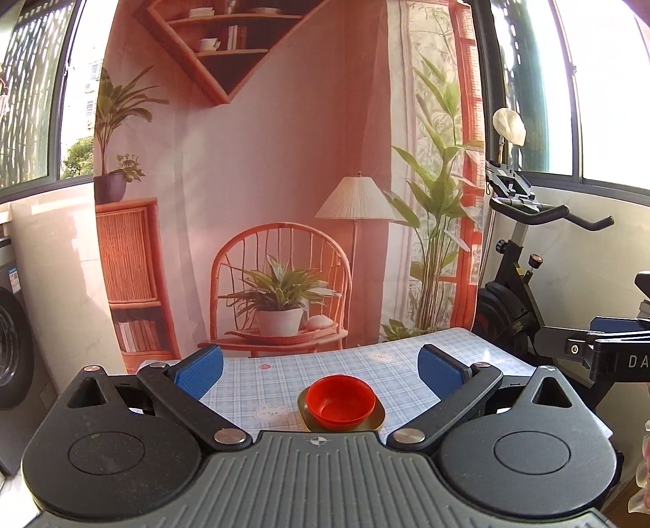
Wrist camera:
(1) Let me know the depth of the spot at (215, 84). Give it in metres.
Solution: About 0.670 metres
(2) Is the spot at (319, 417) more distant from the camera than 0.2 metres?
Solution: Yes
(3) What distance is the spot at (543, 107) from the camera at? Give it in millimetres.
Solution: About 1079 millimetres
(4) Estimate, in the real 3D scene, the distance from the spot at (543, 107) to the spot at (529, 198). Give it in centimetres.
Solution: About 71.4 centimetres
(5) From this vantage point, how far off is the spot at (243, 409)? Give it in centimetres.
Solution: About 56.3 centimetres
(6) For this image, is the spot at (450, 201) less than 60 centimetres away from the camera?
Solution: No
